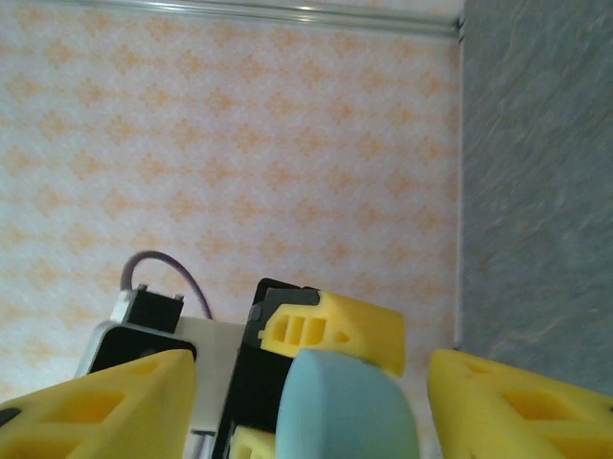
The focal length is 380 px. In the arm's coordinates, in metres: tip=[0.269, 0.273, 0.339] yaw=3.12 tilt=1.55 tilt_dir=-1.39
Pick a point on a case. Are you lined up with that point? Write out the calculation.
Case: pixel (350, 406)
Spot straight below the gripper: (329, 367)
Gap right in the picture ≈ 0.001 m
Gap up in the picture ≈ -0.011 m
Picture right, in the arm's axes = (cos(yaw), sin(yaw)) = (cos(3.12), sin(3.12)) = (-1.000, 0.022)
Picture up, in the arm's axes = (-sin(yaw), cos(yaw)) = (-0.022, -1.000)
Move = gap right * picture right + gap up * picture up = 0.001 * (-1.000, 0.022) + (-0.011) * (-0.022, -1.000) = (-0.001, 0.011) m
Target = tip + move = (0.269, 0.273) + (-0.001, 0.011) = (0.268, 0.284) m
Length of the move = sqrt((-0.001)^2 + 0.011^2) = 0.011 m
Lined up (within 0.02 m)? 0.011 < 0.02, so yes
